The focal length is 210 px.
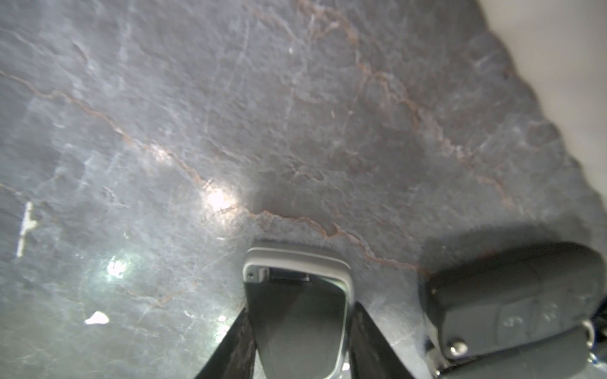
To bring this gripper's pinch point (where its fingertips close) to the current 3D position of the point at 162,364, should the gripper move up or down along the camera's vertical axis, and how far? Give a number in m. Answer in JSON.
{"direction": "down", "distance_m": 0.031}

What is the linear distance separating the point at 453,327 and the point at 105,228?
136 millimetres

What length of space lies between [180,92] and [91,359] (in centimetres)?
13.1

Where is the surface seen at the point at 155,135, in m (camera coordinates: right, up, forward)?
(-0.048, 0.017, 0.070)

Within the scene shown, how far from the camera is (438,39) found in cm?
6.2

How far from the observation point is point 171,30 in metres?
0.060

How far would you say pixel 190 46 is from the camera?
61mm

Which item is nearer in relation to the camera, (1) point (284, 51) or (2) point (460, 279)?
(1) point (284, 51)

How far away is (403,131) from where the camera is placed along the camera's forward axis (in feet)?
0.230

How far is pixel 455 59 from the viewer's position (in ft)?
0.208

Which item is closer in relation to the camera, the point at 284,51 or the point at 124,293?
the point at 284,51

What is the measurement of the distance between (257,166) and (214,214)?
24 millimetres

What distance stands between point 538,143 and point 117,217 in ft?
0.498

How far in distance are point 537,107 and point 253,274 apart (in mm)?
110

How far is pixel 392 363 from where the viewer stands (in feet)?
0.199

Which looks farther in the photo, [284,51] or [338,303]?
[338,303]

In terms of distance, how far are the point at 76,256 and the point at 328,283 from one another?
0.331 ft

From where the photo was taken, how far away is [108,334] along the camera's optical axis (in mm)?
99

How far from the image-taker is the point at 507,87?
66 mm

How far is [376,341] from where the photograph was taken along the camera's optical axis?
69mm

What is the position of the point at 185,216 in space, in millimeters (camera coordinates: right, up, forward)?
(-43, -9, 79)

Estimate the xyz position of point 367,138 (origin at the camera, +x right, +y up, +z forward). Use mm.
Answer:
(22, 16, 71)

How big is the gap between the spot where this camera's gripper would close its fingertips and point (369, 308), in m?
0.031

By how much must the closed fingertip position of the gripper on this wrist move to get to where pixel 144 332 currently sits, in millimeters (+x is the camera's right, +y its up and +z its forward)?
(-74, -12, 4)

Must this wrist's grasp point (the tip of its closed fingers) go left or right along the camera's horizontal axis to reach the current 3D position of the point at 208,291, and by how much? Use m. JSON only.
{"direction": "left", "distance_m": 0.040}
